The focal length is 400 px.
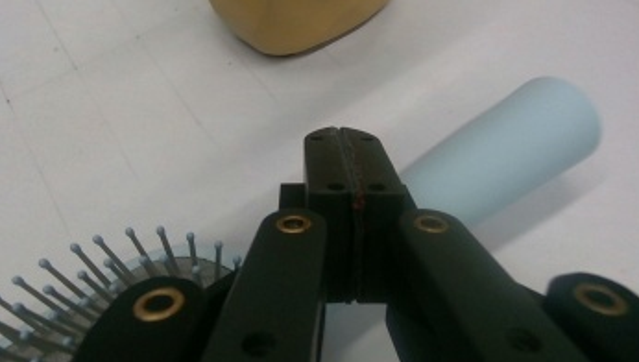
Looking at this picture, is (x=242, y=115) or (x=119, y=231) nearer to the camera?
(x=119, y=231)

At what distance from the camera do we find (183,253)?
0.132m

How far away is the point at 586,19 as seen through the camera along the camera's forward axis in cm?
17.1

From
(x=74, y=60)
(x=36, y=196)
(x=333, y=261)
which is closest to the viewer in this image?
(x=333, y=261)

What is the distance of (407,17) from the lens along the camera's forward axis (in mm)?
178

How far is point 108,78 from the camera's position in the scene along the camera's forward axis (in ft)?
0.564

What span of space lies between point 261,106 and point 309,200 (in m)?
0.084

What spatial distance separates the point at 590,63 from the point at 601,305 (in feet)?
0.449

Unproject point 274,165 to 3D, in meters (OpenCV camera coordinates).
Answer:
(-0.016, -0.006, 0.147)

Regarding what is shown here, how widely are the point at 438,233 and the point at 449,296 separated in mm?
18

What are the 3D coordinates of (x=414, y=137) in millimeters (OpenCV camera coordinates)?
(35, -16, 149)

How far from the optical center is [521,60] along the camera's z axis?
16.3 cm

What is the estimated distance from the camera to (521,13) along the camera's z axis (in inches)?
6.90

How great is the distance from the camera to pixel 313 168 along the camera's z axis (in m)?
0.094

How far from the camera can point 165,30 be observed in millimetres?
184

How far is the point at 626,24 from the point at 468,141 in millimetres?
106

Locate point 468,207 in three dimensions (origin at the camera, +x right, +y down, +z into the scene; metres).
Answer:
(0.045, 0.008, 0.122)

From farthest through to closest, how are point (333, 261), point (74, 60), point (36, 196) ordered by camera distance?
1. point (74, 60)
2. point (36, 196)
3. point (333, 261)

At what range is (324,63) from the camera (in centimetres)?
16.8

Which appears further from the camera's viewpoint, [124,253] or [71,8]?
[71,8]

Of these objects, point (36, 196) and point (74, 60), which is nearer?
point (36, 196)

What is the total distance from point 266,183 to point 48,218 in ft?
0.259

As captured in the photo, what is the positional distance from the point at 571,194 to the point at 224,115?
0.129 meters
